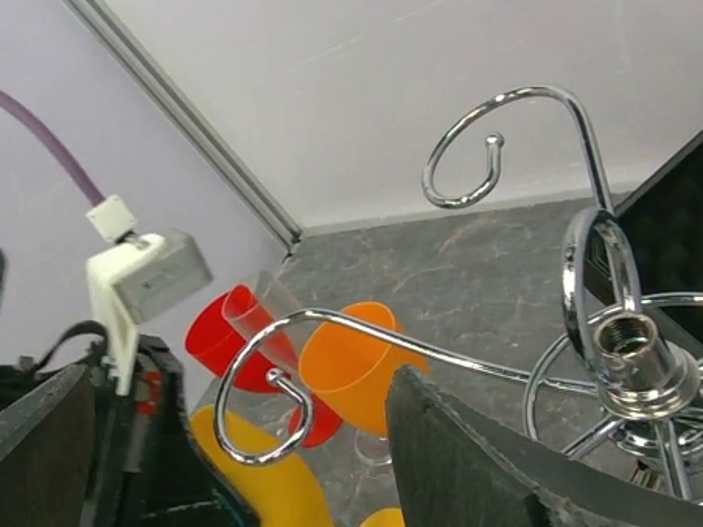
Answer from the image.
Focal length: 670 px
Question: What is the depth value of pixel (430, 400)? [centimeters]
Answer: 12.0cm or so.

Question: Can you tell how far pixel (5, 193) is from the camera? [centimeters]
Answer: 78.3cm.

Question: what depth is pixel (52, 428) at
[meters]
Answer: Its depth is about 0.106m.

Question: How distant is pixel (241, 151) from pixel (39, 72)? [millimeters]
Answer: About 300mm.

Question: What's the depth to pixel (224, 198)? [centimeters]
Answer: Roughly 101.7cm from the viewpoint.

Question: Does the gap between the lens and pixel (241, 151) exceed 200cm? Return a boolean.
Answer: False

